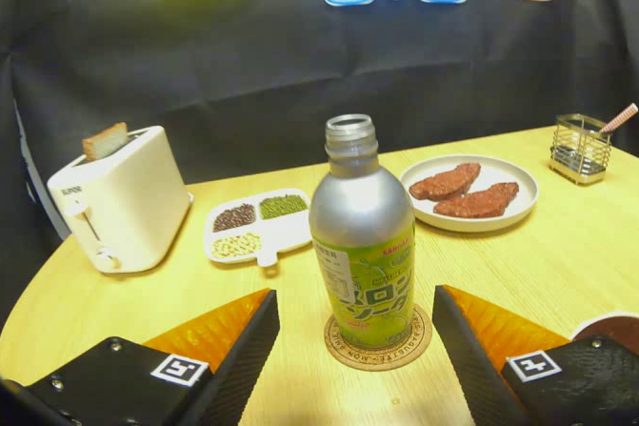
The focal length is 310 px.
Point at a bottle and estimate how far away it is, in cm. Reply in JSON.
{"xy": [362, 214], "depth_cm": 14.3}
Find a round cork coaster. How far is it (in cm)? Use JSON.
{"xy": [388, 357], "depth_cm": 19.6}
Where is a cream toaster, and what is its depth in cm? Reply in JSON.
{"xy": [121, 195], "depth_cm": 26.4}
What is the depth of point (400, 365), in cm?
18.9
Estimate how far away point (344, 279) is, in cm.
15.9
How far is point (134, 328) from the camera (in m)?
0.218
